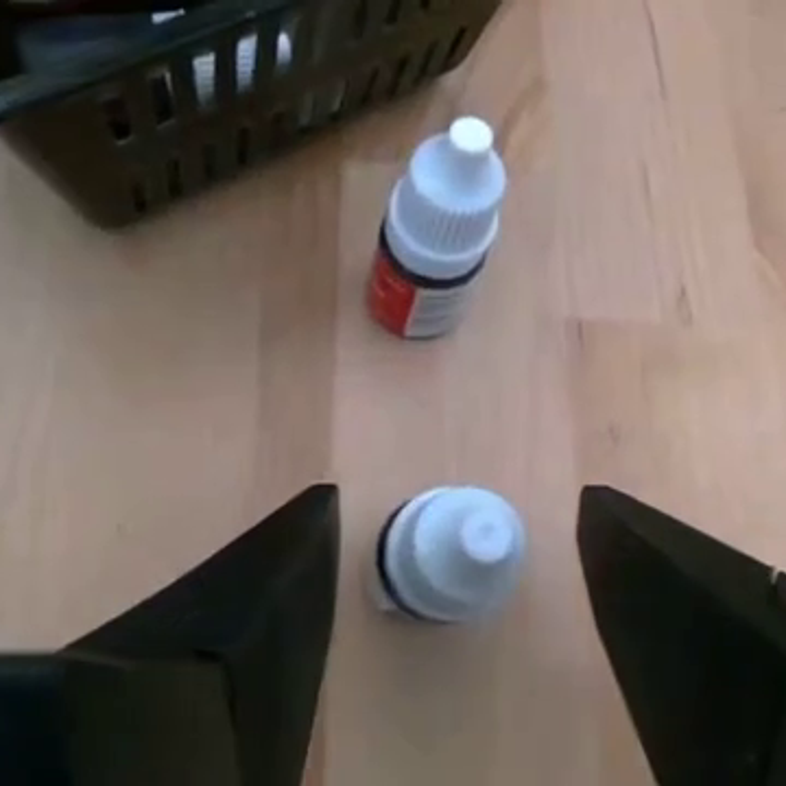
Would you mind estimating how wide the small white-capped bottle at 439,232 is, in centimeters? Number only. 1.7
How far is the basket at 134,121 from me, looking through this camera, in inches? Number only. 4.0
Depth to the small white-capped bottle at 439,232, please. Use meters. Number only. 0.104
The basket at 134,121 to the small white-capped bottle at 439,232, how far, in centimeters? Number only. 4.7
